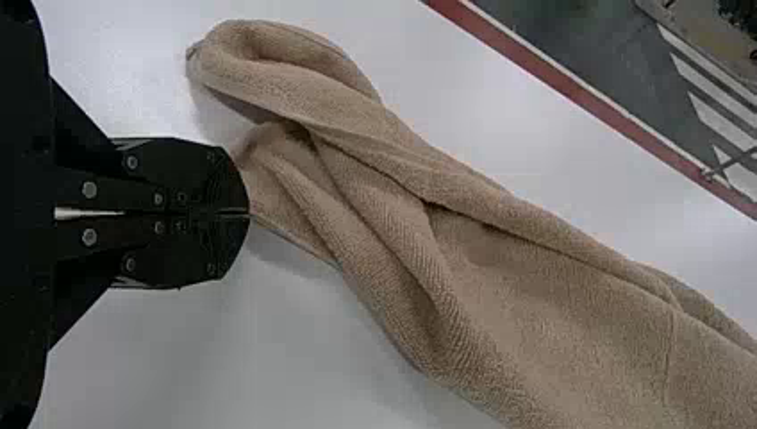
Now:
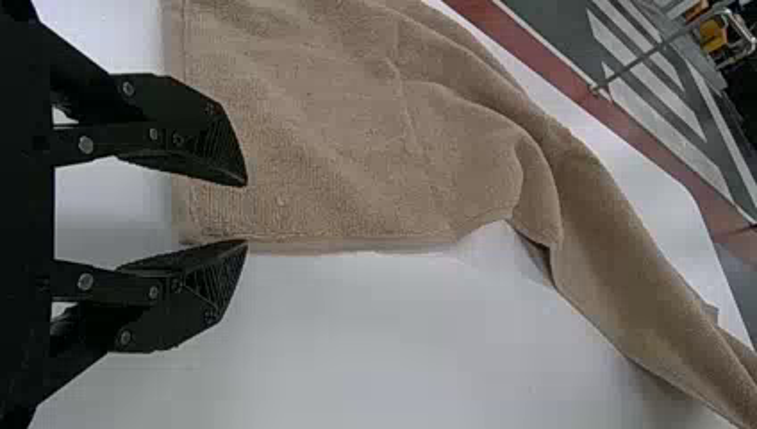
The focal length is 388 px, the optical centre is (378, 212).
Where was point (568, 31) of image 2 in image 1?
[670, 115]
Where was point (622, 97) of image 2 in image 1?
[742, 183]
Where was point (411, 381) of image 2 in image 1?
out of view
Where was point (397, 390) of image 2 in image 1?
out of view
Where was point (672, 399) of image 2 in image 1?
out of view
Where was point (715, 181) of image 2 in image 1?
out of view
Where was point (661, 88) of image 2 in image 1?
out of view
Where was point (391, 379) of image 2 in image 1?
out of view
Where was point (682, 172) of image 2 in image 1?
out of view
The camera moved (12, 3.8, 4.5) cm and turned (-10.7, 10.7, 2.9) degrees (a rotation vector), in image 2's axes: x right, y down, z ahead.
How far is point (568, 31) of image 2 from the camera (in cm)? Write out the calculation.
In image 1: (670, 115)
Lens distortion: small
Corrected for the turn = (670, 115) rotated by (10.7, -10.7, -2.9) degrees = (577, 37)
Shift in x = 577 - 568 = 9 px, too small to triangulate
Estimated depth ~ 342.4 cm
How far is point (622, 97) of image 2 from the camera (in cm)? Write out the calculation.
In image 1: (742, 183)
Lens distortion: small
Corrected for the turn = (742, 183) rotated by (10.7, -10.7, -2.9) degrees = (631, 102)
Shift in x = 631 - 622 = 9 px, too small to triangulate
Estimated depth ~ 344.6 cm
